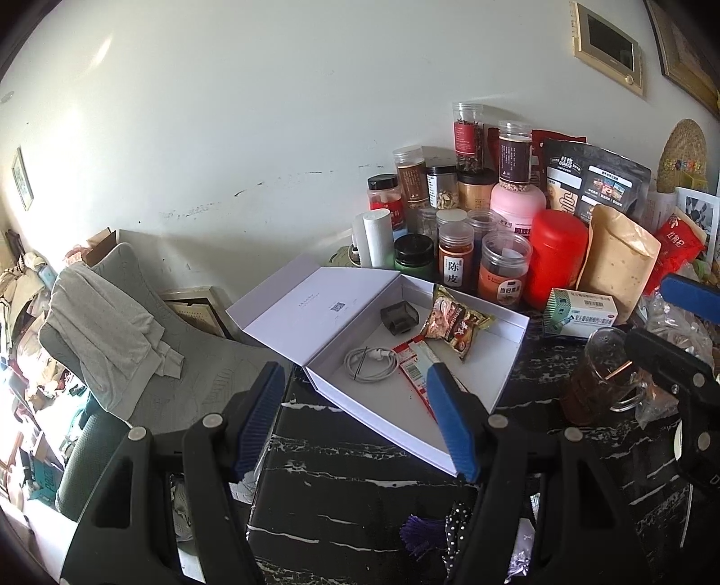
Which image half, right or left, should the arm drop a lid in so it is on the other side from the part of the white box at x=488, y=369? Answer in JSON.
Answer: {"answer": "left"}
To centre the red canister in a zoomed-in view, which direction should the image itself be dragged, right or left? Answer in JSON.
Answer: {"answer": "left"}
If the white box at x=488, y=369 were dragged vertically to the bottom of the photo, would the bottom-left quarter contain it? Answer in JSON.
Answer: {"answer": "no"}
